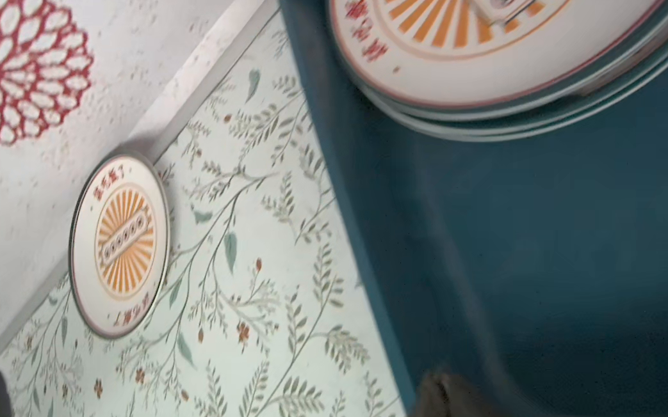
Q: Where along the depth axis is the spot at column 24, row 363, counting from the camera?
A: 20.2 inches or so.
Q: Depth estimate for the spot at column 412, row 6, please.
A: Its depth is about 10.2 inches.
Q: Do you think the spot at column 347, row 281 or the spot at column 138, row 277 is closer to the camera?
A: Looks like the spot at column 347, row 281.
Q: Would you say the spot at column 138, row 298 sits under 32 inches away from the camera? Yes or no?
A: yes
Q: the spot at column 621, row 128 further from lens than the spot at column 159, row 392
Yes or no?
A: no
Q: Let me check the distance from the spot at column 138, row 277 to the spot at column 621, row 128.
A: Approximately 14.9 inches.
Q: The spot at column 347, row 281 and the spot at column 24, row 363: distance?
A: Looks like 19.3 inches.
